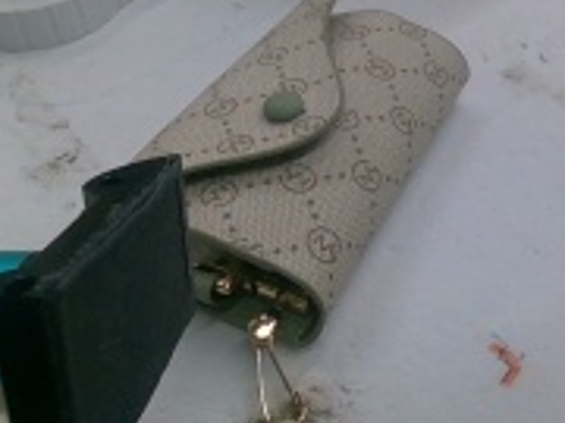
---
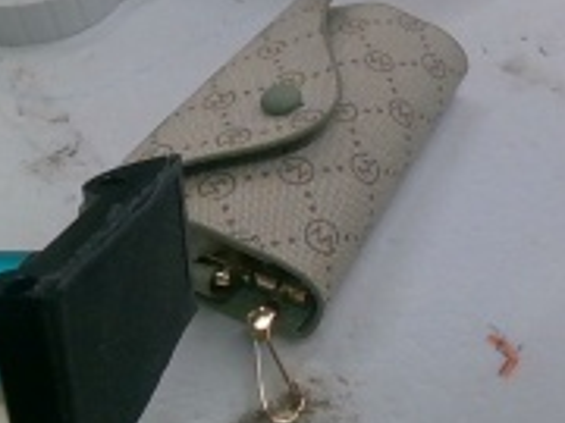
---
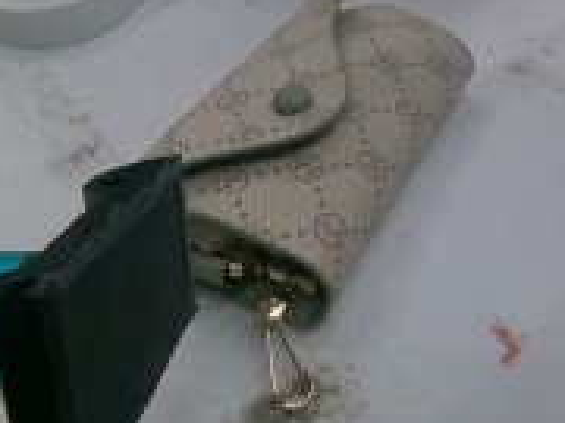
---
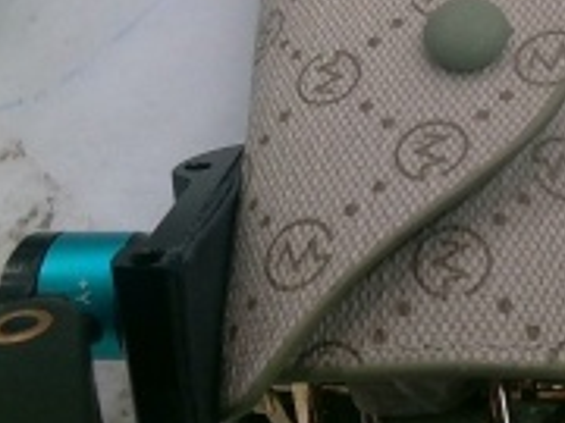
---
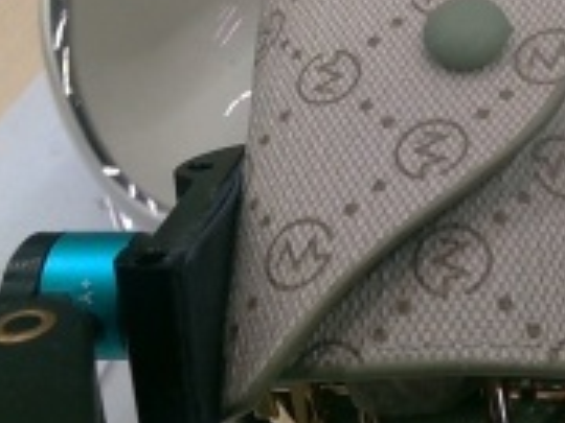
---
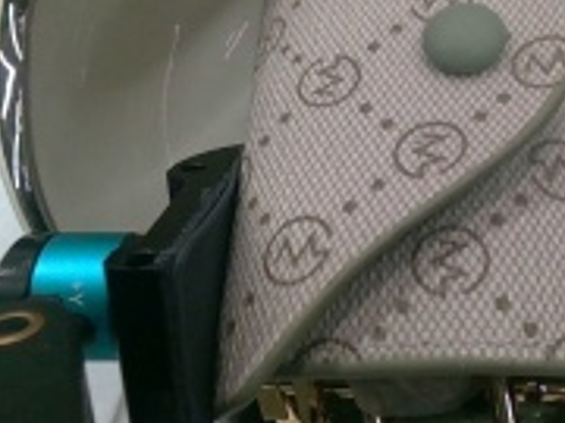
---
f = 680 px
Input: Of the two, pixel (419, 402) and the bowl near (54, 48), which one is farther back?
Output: The bowl near (54, 48) is further.
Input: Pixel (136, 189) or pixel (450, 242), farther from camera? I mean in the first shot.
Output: It would be pixel (450, 242).
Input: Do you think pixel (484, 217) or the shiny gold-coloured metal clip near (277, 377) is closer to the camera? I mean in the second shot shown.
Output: Should be the shiny gold-coloured metal clip near (277, 377).
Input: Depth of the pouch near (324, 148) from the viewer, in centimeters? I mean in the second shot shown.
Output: Somewhere near 16.9 cm.
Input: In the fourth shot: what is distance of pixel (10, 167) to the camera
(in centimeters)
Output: Maybe 13.4 cm.
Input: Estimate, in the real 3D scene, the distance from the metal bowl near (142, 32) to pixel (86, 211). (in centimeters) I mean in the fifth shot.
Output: About 10.3 cm.
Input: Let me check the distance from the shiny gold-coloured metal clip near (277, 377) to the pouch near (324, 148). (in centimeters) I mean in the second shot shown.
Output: That's roughly 5.6 cm.
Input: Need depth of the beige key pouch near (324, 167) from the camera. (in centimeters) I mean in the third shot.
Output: Somewhere near 17.1 cm.
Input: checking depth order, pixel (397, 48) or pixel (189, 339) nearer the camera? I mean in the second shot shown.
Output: Pixel (189, 339) is closer.
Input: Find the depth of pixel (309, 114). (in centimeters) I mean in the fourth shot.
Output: 8.3 cm, roughly.
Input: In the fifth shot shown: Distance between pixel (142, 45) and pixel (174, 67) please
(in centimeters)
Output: Roughly 1.1 cm.
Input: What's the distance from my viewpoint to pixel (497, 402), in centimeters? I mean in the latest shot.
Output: I'd estimate 7.8 cm.
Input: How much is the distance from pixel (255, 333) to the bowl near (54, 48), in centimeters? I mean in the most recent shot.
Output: Somewhere around 6.4 cm.
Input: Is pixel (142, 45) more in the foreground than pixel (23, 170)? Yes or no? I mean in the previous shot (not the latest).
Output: yes
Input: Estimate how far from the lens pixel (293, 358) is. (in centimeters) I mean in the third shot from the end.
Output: It's roughly 7.2 cm from the lens.
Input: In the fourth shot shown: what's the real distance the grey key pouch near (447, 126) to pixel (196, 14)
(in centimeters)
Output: Best guess: 8.2 cm.
